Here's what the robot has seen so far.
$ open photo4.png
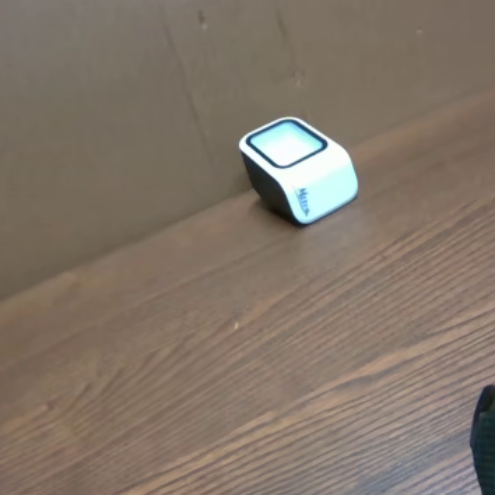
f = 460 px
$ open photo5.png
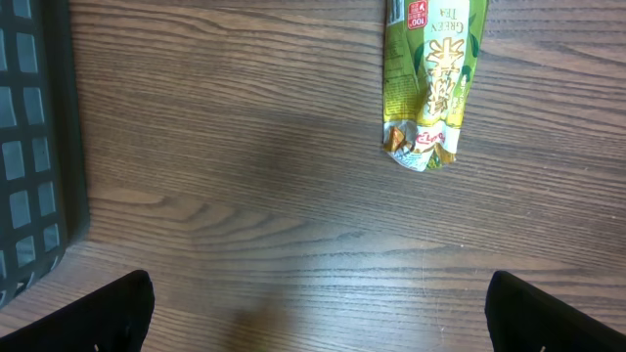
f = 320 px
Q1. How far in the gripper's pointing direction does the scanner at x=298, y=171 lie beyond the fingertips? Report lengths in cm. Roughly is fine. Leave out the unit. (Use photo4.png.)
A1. 41

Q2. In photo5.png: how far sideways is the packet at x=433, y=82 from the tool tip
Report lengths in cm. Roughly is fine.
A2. right 7

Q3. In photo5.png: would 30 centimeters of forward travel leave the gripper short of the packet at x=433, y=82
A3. no

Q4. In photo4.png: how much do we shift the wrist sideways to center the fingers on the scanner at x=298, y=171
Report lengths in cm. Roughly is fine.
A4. right 8

